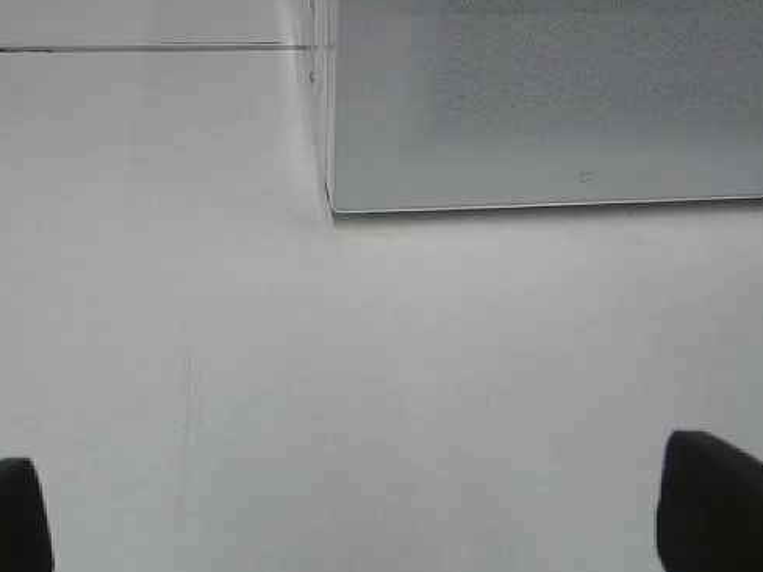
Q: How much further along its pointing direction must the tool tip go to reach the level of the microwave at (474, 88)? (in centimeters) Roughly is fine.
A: It's 38 cm.
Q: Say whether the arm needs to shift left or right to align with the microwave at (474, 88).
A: My answer: right.
